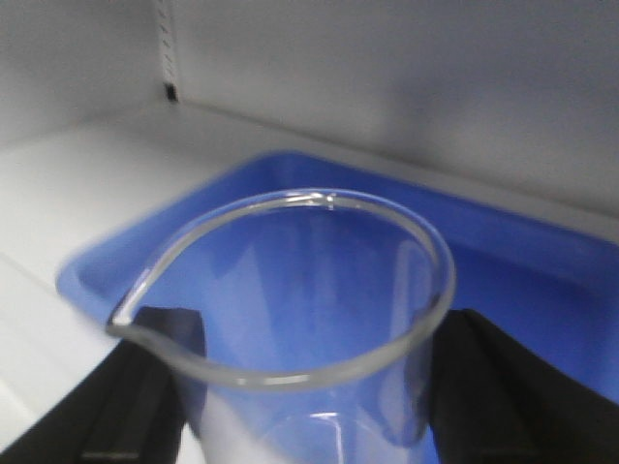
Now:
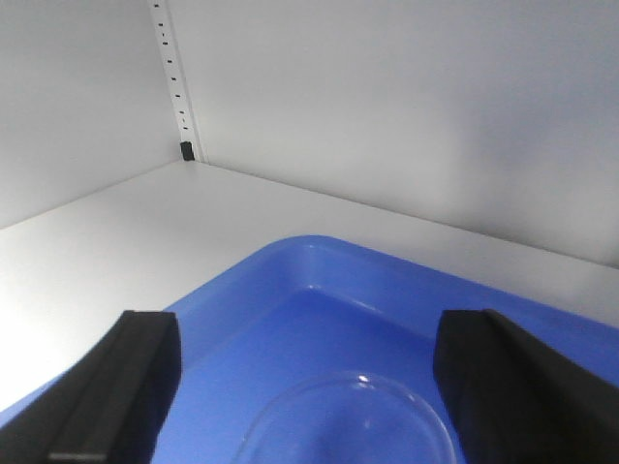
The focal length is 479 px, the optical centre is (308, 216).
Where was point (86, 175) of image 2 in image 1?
[91, 104]
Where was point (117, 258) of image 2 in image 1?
[129, 167]
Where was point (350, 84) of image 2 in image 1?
[314, 48]
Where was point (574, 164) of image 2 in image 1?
[457, 114]
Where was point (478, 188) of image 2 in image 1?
[398, 129]
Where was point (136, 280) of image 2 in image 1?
[150, 182]
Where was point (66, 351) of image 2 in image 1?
[112, 220]
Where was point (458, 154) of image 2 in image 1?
[386, 105]
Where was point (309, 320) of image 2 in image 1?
hidden
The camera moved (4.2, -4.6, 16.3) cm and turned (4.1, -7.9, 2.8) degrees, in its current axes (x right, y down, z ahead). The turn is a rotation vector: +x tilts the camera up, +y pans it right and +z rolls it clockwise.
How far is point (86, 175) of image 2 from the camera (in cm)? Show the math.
In image 1: (91, 104)
Lens distortion: small
Without the rotation = (91, 104) rotated by (-4.1, 7.9, -2.8) degrees = (165, 153)
Parallax in x = 165 − 86 = 79 px
Pixels from centre = 165 − 308 = -143 px
Depth = (focal length × move right − pixels from centre × move ahead) / parallax = (479 × 4.2 − (-143) × 16.3) / 79 = (2011.8 − (-2330.9)) / 79 = 4342.7 / 79 = 55.0 cm
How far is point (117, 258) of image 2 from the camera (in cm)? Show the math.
In image 1: (129, 167)
Lens distortion: small
Without the rotation = (129, 167) rotated by (-4.1, 7.9, -2.8) degrees = (200, 210)
Parallax in x = 200 − 117 = 83 px
Pixels from centre = 200 − 308 = -108 px
Depth = (focal length × move right − pixels from centre × move ahead) / parallax = (479 × 4.2 − (-108) × 16.3) / 83 = (2011.8 − (-1760.4)) / 83 = 3772.2 / 83 = 45.4 cm
